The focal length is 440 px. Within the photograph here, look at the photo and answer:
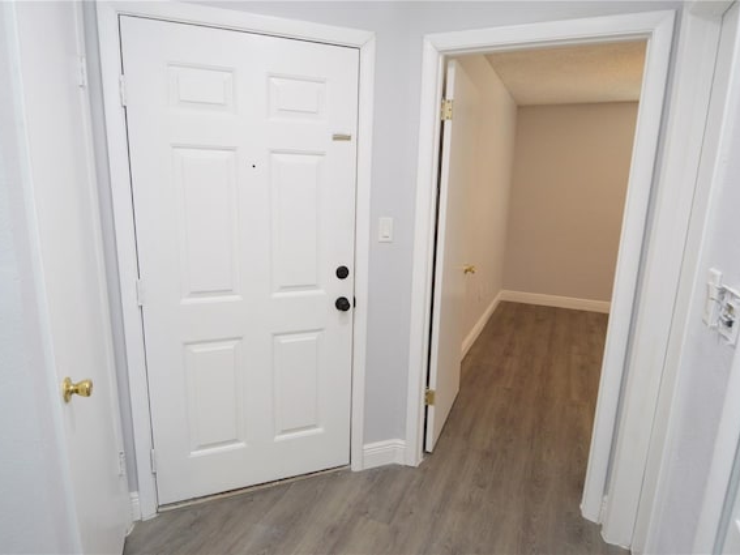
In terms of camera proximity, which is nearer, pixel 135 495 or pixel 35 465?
pixel 35 465

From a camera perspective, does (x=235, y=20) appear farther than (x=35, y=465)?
Yes

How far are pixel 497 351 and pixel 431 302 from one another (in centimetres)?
188

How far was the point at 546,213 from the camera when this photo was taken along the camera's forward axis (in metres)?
5.17

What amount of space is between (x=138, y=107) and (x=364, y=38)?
89cm

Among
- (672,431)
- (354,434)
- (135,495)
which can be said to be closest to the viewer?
(672,431)

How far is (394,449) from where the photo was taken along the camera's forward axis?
7.29 ft

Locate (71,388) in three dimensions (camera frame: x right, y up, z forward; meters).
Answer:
(-0.73, -0.27, 1.07)

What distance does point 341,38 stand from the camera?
1.72 metres

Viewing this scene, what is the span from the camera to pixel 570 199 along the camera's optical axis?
5022 mm

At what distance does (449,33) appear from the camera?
1.79 m

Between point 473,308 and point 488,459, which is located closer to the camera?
point 488,459

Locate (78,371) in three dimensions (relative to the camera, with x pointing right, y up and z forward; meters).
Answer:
(-0.82, -0.26, 1.23)

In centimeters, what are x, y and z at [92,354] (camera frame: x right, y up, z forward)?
(-89, -25, 140)

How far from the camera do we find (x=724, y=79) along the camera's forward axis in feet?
4.39

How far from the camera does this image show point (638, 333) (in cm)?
162

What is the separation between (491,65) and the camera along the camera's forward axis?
3416 millimetres

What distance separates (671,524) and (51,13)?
2.07m

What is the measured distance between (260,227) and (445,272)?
3.06 feet

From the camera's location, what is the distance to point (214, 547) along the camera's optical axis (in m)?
1.69

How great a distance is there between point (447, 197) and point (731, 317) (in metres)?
1.30

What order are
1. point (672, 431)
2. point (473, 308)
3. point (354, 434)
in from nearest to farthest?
point (672, 431), point (354, 434), point (473, 308)

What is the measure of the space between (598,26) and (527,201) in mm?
3800
